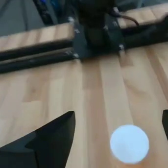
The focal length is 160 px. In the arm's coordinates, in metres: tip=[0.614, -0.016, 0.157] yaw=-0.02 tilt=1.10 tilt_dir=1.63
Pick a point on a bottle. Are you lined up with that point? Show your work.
Bottle: at (129, 143)
Spot straight below the gripper: (125, 160)
Offset right in the image ≈ 0.007 m
Offset up in the image ≈ 0.017 m
Image right, in the arm's axes = (cos(yaw), sin(yaw)) = (cos(-0.02), sin(-0.02)) = (1.000, -0.020)
Image up, in the arm's axes = (-sin(yaw), cos(yaw)) = (0.020, 1.000)
Move = offset right · image right + offset up · image up = 0.007 · (1.000, -0.020) + 0.017 · (0.020, 1.000) = (0.007, 0.017) m
Goal = tip + move = (0.614, -0.016) + (0.007, 0.017) = (0.621, 0.001) m
Length of the move = √(0.007² + 0.017²) = 0.018 m
Lined up (within 0.02 m)? 0.018 < 0.02, so yes
